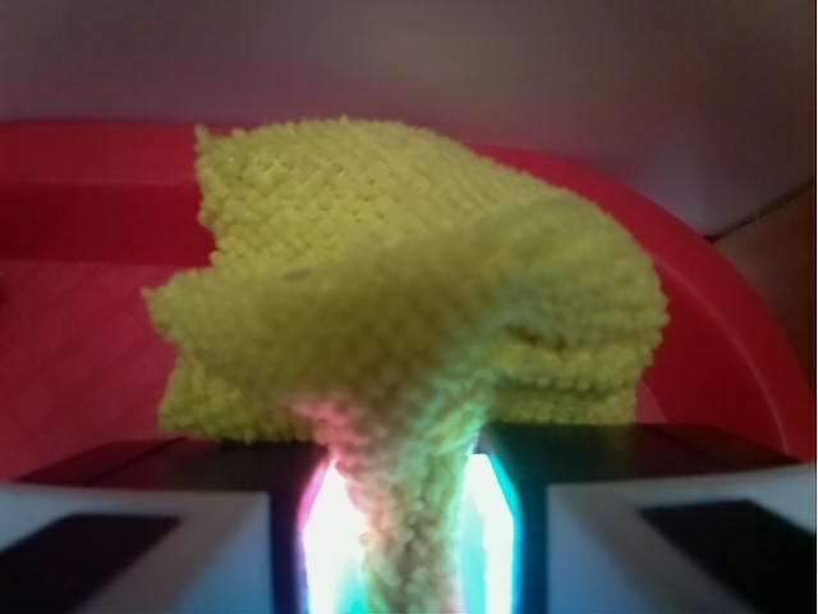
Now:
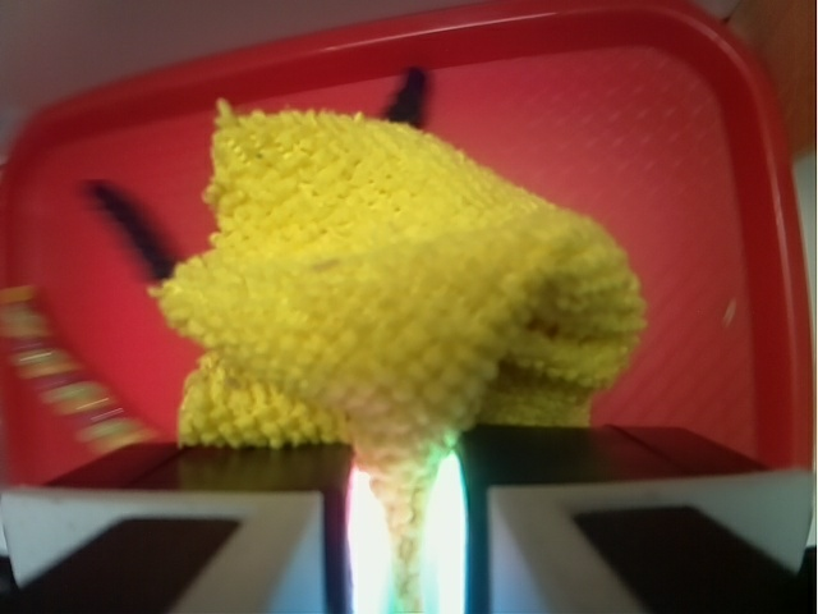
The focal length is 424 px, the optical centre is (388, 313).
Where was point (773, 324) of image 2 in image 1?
out of view
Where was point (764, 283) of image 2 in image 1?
out of view
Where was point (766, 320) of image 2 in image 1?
out of view
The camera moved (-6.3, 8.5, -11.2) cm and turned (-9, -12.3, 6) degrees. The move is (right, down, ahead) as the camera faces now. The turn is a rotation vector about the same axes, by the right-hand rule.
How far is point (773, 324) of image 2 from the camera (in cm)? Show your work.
Match in image 1: out of view, so can't triangulate
Depth: about 16.1 cm
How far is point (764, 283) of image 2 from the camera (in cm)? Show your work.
Match in image 1: out of view, so can't triangulate
Depth: about 16.4 cm
